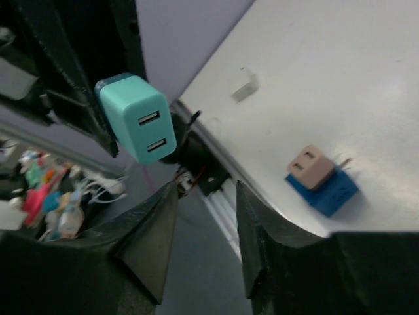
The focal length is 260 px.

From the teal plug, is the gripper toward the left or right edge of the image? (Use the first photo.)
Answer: Right.
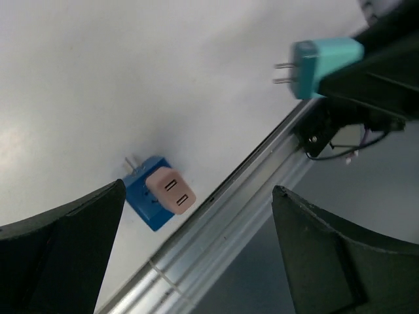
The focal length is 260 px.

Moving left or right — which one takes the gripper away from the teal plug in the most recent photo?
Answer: Left.
